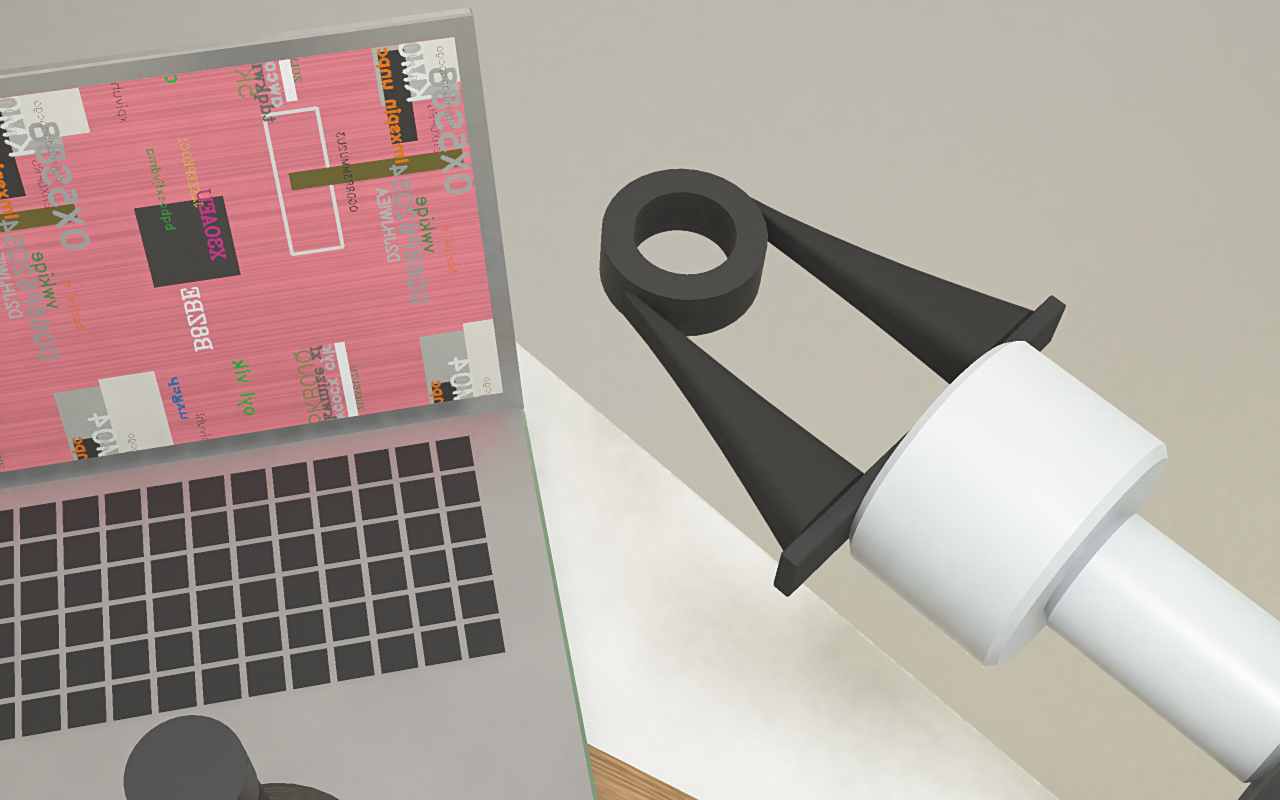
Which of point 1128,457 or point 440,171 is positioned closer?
point 1128,457

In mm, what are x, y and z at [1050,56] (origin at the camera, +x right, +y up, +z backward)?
(473, 396, -2002)

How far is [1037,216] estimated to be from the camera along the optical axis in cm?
187.9

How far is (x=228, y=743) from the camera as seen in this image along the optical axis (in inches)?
16.98

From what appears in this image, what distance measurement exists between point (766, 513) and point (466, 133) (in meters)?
0.311

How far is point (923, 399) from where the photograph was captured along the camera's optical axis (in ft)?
5.756

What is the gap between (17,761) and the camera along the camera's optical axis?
0.728m

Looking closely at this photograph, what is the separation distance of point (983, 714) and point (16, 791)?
1.036 metres

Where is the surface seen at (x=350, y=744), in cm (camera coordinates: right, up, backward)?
(-12.2, -14.5, -73.4)

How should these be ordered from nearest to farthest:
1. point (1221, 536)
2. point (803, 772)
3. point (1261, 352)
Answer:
1. point (803, 772)
2. point (1221, 536)
3. point (1261, 352)

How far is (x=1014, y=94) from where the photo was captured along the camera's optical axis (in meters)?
1.971

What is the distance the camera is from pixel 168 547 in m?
0.781

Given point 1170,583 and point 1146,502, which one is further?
point 1146,502

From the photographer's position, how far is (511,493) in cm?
79.8

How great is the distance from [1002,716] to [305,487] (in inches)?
37.35

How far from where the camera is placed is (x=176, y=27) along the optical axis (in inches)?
79.13

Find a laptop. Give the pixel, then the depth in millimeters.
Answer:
(271,424), 803 millimeters

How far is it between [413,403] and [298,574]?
0.316 feet
